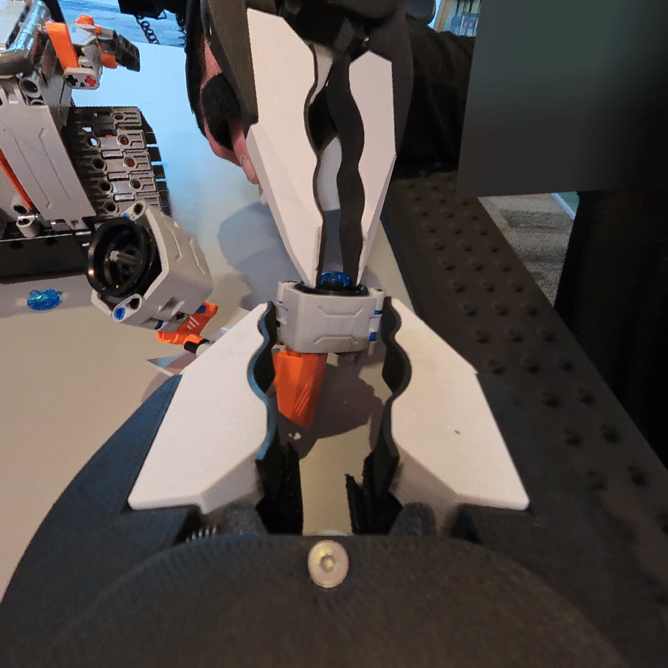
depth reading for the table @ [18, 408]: 16.4 centimetres.
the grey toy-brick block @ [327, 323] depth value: 13.4 centimetres.
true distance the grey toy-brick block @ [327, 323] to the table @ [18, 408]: 16.1 centimetres.
